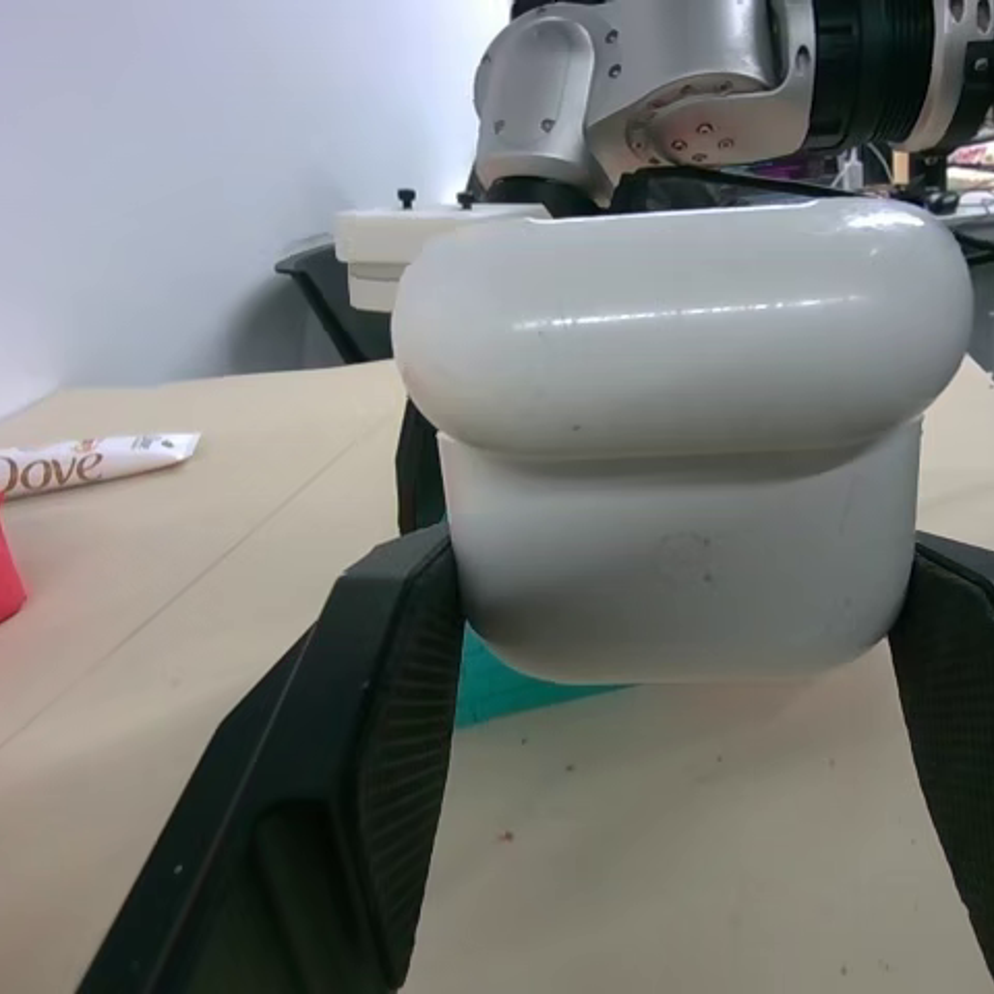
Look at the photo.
Operator: need width of the case
Robot: 5.1 centimeters
Operator: Please tell me the depth of the case as seen from the camera.
Robot: 7.6 centimeters
